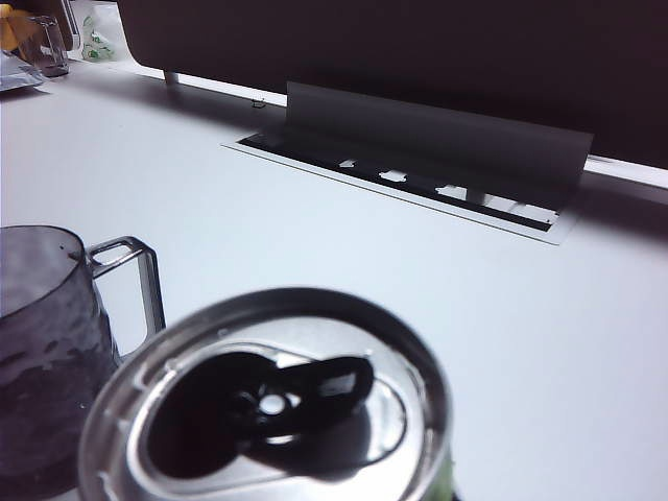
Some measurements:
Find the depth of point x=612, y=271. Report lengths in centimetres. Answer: 33.8 centimetres
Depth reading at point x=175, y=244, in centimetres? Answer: 38.3 centimetres
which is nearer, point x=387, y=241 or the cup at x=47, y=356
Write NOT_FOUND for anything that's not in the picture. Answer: the cup at x=47, y=356
